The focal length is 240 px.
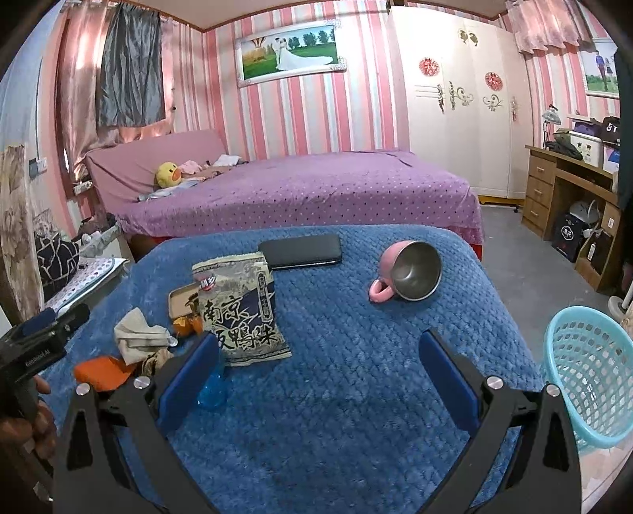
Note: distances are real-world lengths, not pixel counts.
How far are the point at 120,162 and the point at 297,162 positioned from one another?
57.61 inches

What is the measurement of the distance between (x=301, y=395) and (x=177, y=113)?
2.84 m

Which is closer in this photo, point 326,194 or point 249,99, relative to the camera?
point 326,194

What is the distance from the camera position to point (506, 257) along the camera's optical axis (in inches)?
47.75

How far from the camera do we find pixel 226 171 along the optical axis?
2.20 metres

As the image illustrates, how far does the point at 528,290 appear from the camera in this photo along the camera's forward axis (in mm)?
918

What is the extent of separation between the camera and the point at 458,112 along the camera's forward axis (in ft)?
5.71

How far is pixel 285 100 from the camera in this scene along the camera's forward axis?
2.45 m

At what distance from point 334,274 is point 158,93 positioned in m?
2.31

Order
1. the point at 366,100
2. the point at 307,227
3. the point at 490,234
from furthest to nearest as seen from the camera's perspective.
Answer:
the point at 366,100 → the point at 490,234 → the point at 307,227

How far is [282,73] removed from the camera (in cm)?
227.5

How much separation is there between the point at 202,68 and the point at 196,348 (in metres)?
3.52

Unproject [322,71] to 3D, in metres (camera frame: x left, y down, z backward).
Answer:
(-0.059, -2.138, -2.216)

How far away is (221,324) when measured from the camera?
0.806 feet

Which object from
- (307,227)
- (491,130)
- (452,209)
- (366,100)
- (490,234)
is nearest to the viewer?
(307,227)

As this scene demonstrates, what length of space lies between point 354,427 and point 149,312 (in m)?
0.35

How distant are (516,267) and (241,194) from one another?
1613 millimetres

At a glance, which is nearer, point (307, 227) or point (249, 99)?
point (307, 227)

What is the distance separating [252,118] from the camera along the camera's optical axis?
259.6 centimetres

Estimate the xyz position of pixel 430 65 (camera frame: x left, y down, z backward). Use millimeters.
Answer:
(-1064, -1802, -1574)

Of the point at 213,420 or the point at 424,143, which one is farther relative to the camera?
the point at 424,143

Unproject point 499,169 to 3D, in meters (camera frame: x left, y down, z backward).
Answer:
(-1.898, -0.918, -1.897)

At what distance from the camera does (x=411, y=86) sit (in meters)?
1.72
